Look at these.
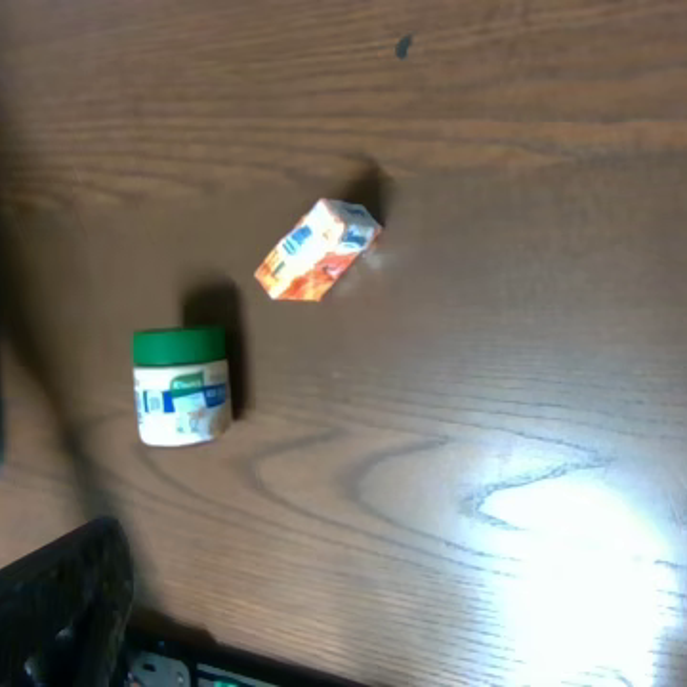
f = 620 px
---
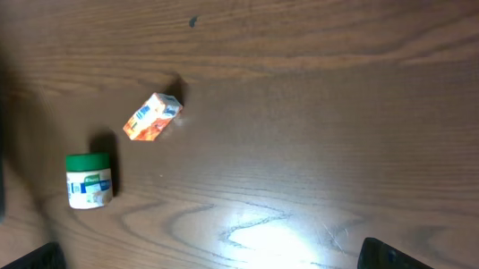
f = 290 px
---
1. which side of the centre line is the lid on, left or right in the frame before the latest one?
left
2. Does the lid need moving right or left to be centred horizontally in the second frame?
right
